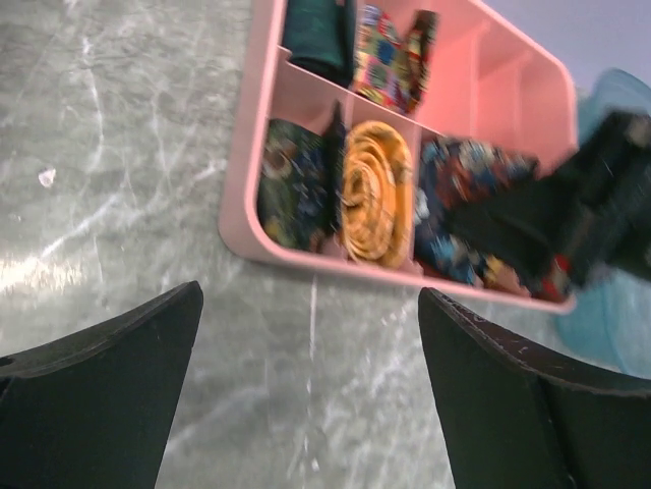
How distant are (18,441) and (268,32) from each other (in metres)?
0.21

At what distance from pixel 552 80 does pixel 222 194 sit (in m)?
0.33

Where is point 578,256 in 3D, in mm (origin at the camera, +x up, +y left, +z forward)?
(-5, -133, 207)

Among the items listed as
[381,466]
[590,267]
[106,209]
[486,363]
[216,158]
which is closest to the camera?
[486,363]

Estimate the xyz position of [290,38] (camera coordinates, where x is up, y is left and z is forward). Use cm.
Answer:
(12.5, 2.0, 23.8)

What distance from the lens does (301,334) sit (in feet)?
0.97

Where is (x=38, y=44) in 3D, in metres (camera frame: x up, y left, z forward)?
(0.118, 0.167, 0.230)

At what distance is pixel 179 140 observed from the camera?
265 millimetres

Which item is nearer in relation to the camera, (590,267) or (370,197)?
(590,267)

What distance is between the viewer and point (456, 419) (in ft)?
0.35

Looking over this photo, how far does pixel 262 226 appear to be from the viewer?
20.5cm

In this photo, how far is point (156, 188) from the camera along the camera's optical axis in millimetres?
254

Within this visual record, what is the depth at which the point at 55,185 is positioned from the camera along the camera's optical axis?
0.23m

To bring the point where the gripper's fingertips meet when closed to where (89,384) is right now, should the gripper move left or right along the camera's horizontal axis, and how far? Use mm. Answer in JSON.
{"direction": "left", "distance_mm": 42}

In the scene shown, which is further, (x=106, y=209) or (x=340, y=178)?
(x=106, y=209)

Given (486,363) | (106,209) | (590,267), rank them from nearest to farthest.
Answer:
(486,363), (590,267), (106,209)

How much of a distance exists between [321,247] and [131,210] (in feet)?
0.40

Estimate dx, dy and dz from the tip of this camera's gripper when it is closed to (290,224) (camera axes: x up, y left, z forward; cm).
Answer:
(3.0, 1.2, 6.2)

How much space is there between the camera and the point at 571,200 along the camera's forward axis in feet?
0.73

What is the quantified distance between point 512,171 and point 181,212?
21.8cm

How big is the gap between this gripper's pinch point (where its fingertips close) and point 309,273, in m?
0.16

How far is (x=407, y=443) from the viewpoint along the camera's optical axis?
335 mm

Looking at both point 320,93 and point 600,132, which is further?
point 320,93

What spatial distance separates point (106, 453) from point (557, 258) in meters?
0.22

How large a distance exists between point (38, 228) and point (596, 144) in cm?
30.7

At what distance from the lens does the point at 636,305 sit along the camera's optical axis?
569 mm

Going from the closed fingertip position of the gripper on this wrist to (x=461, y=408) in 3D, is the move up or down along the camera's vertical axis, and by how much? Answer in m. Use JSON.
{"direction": "down", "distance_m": 0.025}
